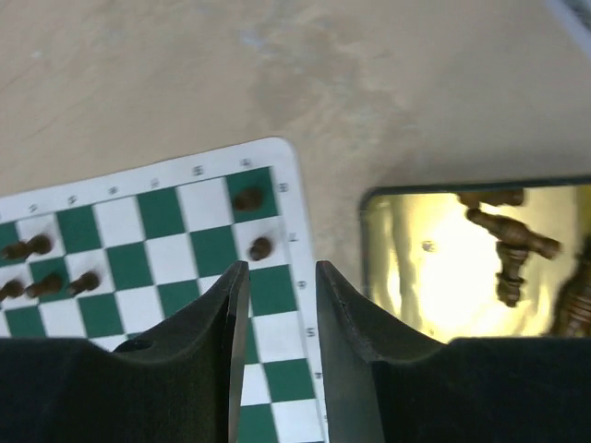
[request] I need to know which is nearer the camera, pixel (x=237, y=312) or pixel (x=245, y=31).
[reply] Pixel (x=237, y=312)
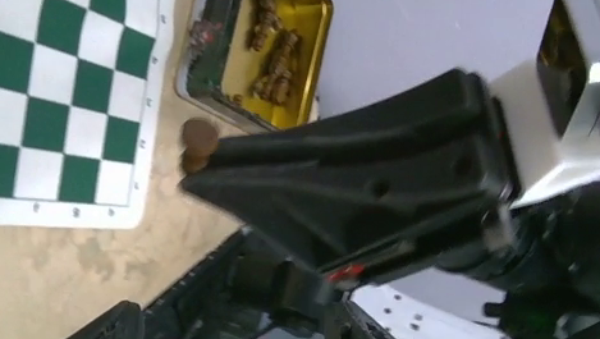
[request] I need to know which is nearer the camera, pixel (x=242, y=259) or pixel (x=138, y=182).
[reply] Pixel (x=138, y=182)
